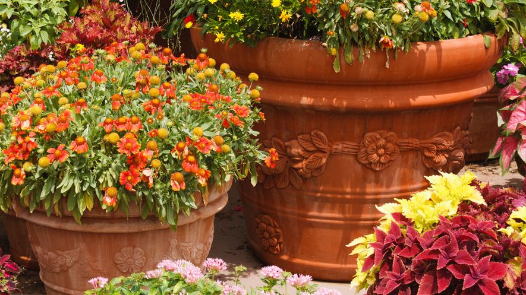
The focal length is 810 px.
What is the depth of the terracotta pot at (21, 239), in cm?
375.8
